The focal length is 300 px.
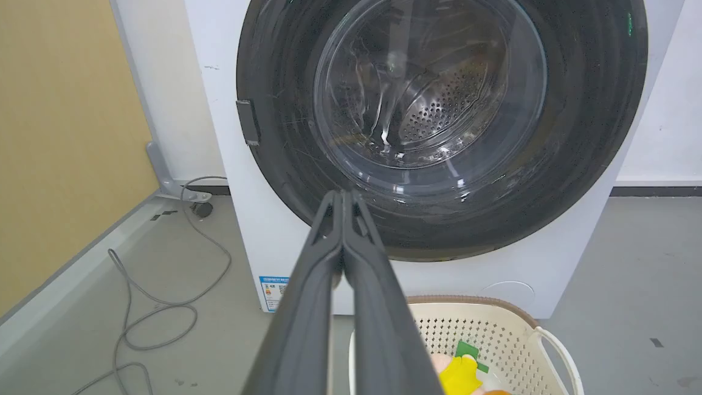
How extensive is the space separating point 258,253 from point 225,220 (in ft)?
1.72

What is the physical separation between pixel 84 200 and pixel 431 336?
92.4 cm

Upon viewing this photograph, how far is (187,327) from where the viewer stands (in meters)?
0.68

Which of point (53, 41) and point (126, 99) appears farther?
point (126, 99)

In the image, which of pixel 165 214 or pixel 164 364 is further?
pixel 165 214

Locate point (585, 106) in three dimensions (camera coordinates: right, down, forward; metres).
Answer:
(0.283, -0.110, 0.346)

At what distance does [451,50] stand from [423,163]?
17.1 centimetres

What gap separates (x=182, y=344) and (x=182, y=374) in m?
0.07

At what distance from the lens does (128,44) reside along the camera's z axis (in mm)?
857

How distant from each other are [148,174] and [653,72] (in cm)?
125.1

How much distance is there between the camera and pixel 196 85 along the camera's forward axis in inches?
35.89

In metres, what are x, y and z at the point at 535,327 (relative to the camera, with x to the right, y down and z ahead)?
(0.288, 0.204, 0.469)

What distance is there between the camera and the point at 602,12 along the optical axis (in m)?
0.29

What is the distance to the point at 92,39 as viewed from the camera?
742 mm

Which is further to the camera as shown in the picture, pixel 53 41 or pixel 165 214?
pixel 165 214

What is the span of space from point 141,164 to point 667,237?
1638 millimetres

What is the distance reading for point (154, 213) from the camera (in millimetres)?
1062

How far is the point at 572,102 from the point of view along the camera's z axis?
349 mm

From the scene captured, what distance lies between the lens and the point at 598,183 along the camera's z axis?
0.44m

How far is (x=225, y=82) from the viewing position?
0.39 m

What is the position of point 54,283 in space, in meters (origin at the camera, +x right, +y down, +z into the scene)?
(-0.771, 0.225, 0.742)

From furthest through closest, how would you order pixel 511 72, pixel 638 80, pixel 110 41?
pixel 110 41, pixel 511 72, pixel 638 80

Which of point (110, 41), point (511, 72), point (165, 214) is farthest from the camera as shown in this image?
point (165, 214)
